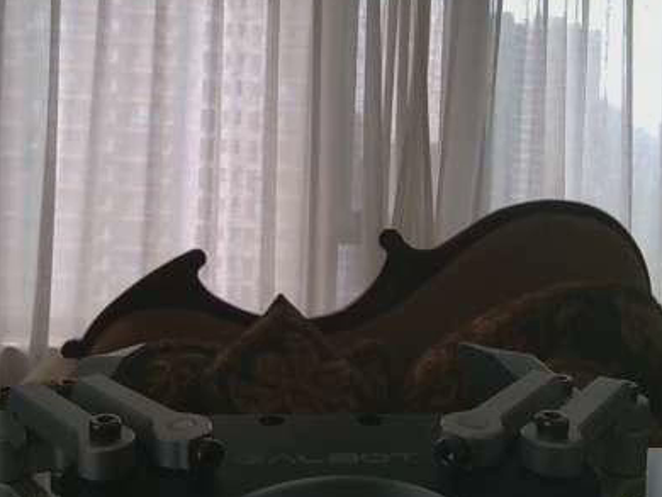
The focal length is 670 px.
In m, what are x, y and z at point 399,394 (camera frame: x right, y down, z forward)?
(0.164, 0.355, 1.688)

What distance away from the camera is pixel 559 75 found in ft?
8.638

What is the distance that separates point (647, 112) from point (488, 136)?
2.167 ft

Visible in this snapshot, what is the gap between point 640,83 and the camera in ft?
8.805

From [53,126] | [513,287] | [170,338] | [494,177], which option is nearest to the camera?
[170,338]

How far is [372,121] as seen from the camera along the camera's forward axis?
2.473 m

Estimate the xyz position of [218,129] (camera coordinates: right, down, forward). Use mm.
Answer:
(-411, -434, 2367)

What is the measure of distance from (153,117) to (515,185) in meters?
1.394

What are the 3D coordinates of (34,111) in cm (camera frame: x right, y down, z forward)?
(-104.5, -48.6, 223.5)

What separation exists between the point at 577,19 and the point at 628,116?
1.406 feet

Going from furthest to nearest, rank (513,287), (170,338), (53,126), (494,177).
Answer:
(494,177) → (53,126) → (513,287) → (170,338)

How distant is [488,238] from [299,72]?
952 millimetres

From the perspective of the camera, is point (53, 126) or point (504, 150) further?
point (504, 150)

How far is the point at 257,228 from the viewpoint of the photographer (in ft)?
7.934

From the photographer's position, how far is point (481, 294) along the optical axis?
1881mm

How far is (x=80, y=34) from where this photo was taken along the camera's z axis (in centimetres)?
224.7

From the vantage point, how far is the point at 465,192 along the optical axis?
2.581 metres

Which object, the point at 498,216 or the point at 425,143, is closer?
the point at 498,216

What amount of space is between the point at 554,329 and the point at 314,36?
134.6cm

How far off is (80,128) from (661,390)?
193.1cm

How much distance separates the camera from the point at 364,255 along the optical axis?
250.4 centimetres

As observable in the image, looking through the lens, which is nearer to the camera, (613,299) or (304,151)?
(613,299)

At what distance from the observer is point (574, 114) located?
8.704 feet
